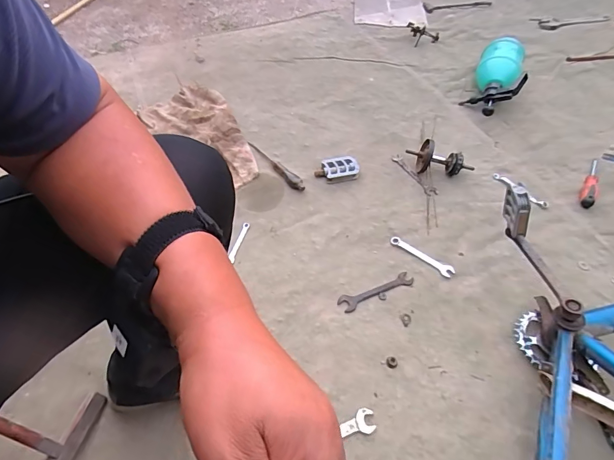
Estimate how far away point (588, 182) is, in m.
0.931
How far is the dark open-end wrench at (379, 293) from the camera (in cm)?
78.6
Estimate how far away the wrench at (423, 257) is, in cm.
84.1
